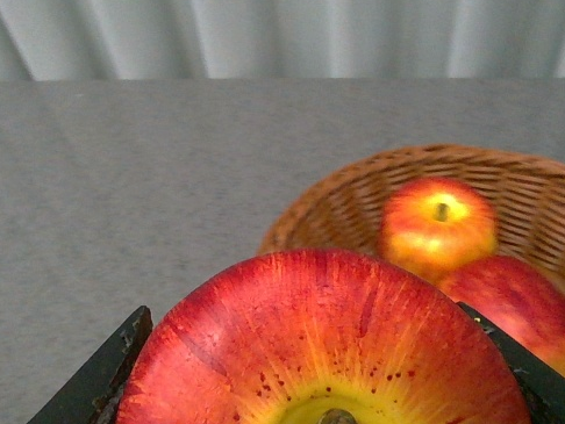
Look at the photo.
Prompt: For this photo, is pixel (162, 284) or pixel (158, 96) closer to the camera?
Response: pixel (162, 284)

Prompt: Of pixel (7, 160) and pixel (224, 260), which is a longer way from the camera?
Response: pixel (7, 160)

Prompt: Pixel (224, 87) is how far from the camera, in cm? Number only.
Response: 59.6

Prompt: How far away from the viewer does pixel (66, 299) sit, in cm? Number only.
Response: 36.5

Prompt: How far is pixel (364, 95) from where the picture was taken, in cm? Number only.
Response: 53.7

